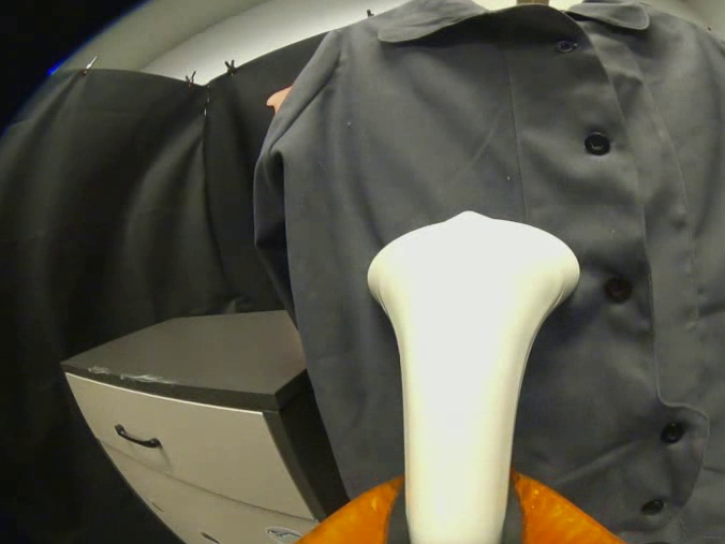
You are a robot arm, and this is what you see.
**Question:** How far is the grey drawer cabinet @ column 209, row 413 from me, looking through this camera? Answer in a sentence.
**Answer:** Seen from the camera, the grey drawer cabinet @ column 209, row 413 lies at a depth of 0.274 m.

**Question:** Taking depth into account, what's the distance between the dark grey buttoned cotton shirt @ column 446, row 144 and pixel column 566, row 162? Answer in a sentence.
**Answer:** The real-world distance between the dark grey buttoned cotton shirt @ column 446, row 144 and pixel column 566, row 162 is approximately 0.075 m.

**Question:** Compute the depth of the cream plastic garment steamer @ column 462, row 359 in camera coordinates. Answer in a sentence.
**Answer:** In camera coordinates, the cream plastic garment steamer @ column 462, row 359 has a depth of 0.112 m.

